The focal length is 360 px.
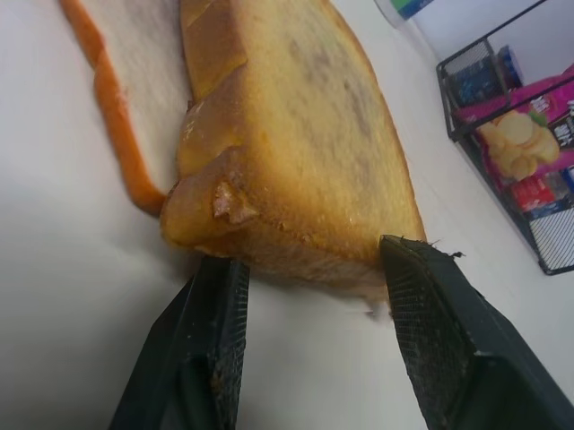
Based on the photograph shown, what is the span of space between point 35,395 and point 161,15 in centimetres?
10.9

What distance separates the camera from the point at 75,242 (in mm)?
78

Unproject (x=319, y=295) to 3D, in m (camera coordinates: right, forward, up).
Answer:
(0.012, 0.131, -0.027)

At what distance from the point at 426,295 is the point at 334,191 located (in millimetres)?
34

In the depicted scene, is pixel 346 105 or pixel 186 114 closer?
pixel 186 114

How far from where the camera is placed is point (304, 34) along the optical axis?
126 mm

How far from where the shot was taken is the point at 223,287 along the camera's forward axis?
76 mm

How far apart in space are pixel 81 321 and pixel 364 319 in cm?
10.6

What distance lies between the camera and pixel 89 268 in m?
0.08

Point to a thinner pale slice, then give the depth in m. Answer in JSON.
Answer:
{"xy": [135, 54], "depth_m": 0.098}

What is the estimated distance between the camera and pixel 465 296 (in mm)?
68

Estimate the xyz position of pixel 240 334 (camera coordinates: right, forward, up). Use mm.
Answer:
(-10, 81, -26)

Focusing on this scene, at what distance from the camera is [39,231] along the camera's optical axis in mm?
74

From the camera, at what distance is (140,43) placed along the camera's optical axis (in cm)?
10.1

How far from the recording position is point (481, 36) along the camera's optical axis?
1.724ft

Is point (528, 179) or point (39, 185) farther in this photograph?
point (528, 179)

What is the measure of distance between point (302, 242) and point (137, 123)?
5.2cm
